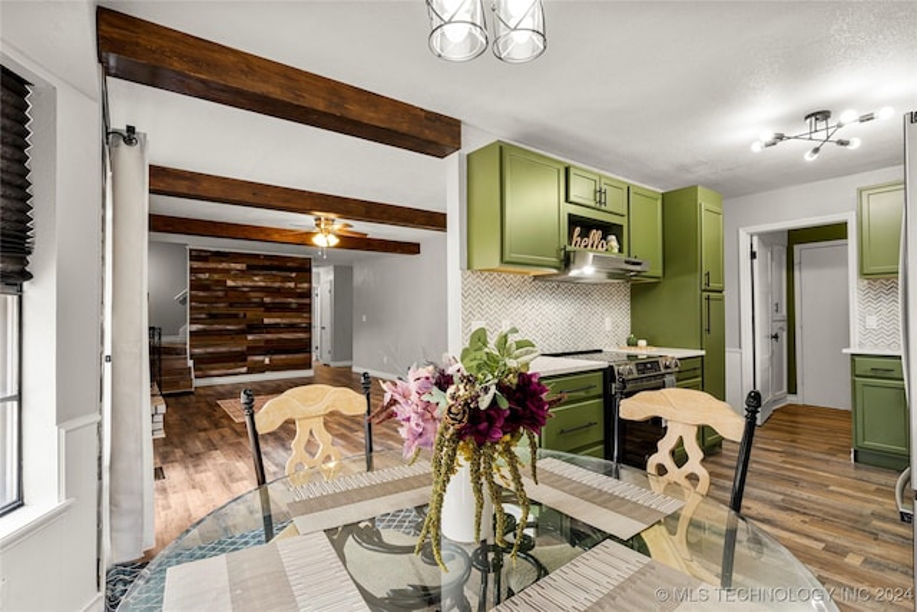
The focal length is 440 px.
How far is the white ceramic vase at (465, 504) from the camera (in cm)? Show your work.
Edge pixels: (465, 464), (467, 544)
Actual size: about 18.2 cm
Size in the image = sqrt((467 - 465)^2 + (544 - 464)^2) = 80 px
Depth = focal length * actual size / size in the image = 440 * 18.2 / 80 = 100.1 cm
